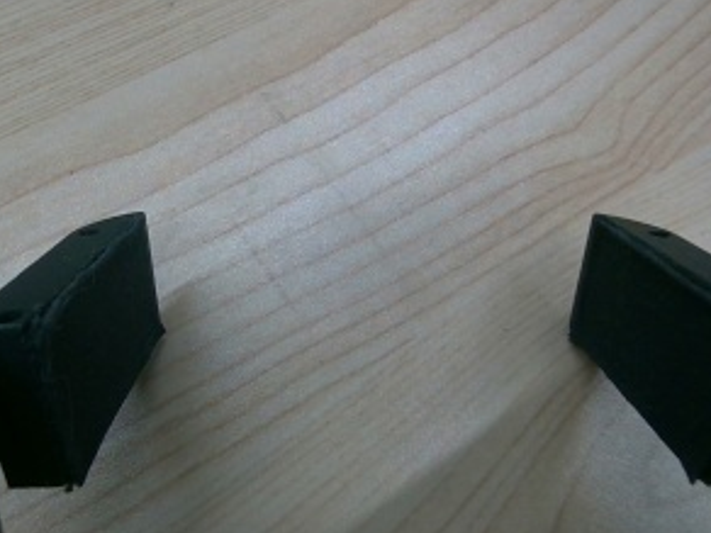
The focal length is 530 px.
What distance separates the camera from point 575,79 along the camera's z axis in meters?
0.135

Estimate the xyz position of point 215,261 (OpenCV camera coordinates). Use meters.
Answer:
(-0.030, -0.001, 0.110)

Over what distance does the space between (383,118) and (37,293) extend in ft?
0.283

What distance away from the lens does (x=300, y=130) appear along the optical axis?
0.124m

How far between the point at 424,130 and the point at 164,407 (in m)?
0.084

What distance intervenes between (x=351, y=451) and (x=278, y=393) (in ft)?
0.057

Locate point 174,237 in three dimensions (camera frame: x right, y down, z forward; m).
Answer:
(-0.039, -0.006, 0.112)

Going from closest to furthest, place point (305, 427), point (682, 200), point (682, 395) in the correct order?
1. point (682, 395)
2. point (305, 427)
3. point (682, 200)

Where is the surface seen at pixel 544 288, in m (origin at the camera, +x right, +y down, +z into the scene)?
(0.039, 0.005, 0.112)

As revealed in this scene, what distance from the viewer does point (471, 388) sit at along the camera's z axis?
0.337 feet

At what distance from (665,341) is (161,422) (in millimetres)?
85

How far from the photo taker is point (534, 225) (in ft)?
0.387

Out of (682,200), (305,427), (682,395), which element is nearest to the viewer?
(682,395)

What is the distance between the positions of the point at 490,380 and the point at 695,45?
0.358 feet

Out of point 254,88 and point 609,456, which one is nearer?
point 609,456

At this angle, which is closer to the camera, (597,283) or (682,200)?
(597,283)

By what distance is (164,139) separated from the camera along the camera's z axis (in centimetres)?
12.1

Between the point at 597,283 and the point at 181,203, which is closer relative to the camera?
the point at 597,283

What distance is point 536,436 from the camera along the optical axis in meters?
0.100

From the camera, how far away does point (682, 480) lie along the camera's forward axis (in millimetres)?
98

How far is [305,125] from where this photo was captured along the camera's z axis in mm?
125

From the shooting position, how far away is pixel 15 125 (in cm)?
12.1

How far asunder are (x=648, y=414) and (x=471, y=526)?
0.036 metres
